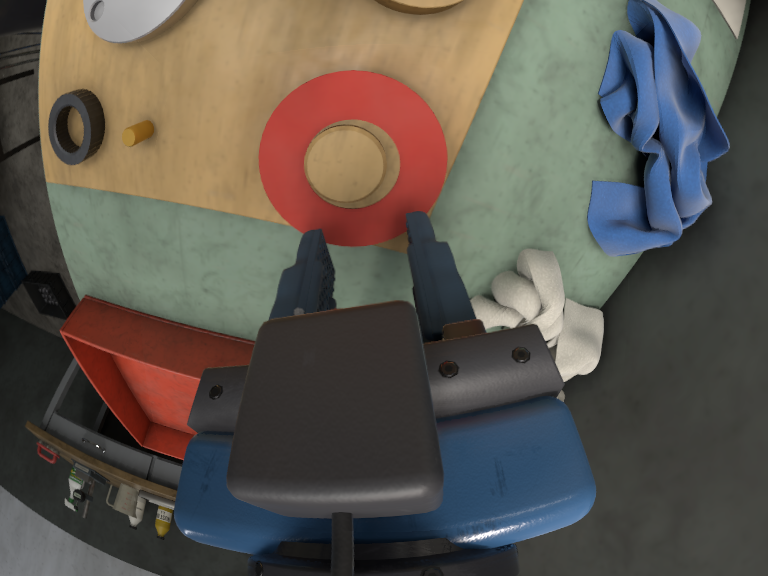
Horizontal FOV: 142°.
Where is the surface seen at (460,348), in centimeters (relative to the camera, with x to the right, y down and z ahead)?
(1.8, 1.5, 7.2)

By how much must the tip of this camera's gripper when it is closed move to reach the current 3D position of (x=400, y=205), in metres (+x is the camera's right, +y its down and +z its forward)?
(0.017, -0.025, 0.018)

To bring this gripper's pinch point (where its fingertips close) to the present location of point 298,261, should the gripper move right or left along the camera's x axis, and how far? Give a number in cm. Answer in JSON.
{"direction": "left", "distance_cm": 2.9}

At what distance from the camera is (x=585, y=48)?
0.436 feet

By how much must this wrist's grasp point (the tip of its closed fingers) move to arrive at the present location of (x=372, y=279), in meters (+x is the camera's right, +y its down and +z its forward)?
(-0.001, 0.016, 0.096)

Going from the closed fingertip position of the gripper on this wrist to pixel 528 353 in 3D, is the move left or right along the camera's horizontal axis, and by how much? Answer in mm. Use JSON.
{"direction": "right", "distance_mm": 42}

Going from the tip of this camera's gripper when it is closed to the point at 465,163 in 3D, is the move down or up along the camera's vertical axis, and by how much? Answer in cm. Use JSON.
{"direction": "up", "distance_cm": 6.1}

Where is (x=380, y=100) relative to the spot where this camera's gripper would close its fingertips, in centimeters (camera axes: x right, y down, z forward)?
(0.6, -7.0, -2.1)

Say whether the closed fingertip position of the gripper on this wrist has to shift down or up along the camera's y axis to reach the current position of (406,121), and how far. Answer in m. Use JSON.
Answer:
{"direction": "up", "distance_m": 0.062}

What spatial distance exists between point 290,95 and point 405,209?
0.090 meters

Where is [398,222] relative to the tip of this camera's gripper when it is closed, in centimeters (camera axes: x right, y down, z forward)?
(1.7, -1.6, 2.5)

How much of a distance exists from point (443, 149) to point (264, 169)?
0.098 meters

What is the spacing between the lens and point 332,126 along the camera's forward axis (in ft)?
0.470

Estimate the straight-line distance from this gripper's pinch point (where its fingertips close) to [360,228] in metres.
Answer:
0.030

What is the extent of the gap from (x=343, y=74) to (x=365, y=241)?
9.8 cm

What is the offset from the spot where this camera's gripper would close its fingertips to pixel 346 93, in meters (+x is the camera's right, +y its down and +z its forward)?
(-0.010, -0.073, -0.025)

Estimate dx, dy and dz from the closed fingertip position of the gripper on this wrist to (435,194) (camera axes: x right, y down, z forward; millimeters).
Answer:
(37, -31, 14)

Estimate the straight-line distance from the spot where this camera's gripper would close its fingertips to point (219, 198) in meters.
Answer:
0.114

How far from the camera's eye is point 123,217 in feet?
0.637

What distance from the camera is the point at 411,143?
5.93 inches
